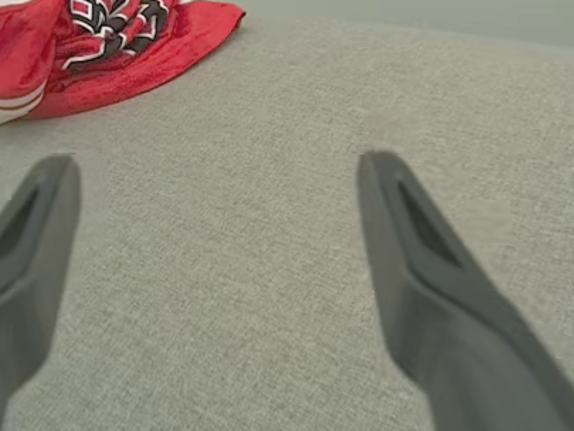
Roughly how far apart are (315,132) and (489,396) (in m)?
0.33

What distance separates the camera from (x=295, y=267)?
32.1 centimetres

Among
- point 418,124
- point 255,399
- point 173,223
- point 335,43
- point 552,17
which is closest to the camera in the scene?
point 255,399

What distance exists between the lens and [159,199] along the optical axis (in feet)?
1.21

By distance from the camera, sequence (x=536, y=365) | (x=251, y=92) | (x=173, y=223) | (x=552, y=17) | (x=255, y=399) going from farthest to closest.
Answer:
1. (x=552, y=17)
2. (x=251, y=92)
3. (x=173, y=223)
4. (x=255, y=399)
5. (x=536, y=365)

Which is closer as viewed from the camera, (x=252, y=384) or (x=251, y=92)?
(x=252, y=384)

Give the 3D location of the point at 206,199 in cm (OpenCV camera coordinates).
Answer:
(-4.2, -0.8, 36.4)

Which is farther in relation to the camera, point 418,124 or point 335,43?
point 335,43

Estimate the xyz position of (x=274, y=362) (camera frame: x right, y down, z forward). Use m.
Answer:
(-0.006, 0.057, 0.287)

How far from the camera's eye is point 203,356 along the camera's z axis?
294 millimetres

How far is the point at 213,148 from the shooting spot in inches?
15.64

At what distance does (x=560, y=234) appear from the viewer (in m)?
0.32

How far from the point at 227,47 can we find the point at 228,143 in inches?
5.20

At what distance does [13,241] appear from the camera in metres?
0.09

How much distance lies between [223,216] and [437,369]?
0.27 meters

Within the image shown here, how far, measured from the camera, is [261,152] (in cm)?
38.9

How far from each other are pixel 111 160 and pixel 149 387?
0.527 feet

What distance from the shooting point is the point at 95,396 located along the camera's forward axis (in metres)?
0.29

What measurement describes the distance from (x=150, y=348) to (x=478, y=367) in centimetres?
23.9

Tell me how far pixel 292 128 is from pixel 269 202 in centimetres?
6.5

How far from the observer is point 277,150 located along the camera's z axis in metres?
0.39

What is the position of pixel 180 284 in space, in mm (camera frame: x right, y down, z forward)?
(-49, 31, 323)

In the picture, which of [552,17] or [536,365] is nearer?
[536,365]
